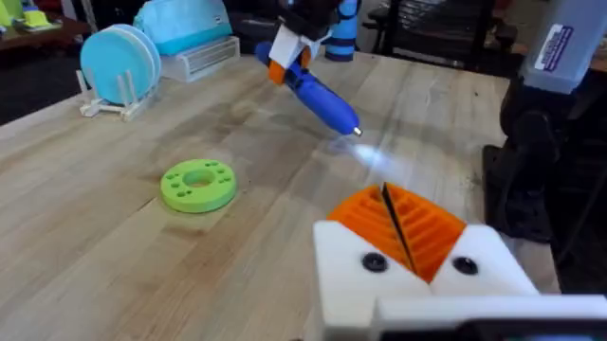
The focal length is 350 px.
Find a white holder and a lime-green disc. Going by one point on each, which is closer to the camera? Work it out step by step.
White holder: pixel (134, 107), depth ≈ 57.4 cm
Lime-green disc: pixel (199, 181), depth ≈ 44.3 cm
Comparison: 44.3 < 57.4
Answer: lime-green disc
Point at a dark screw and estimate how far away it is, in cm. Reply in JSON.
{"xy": [374, 260], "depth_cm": 11.8}
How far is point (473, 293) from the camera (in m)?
0.104
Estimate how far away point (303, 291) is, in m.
0.330
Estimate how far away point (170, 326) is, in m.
0.294
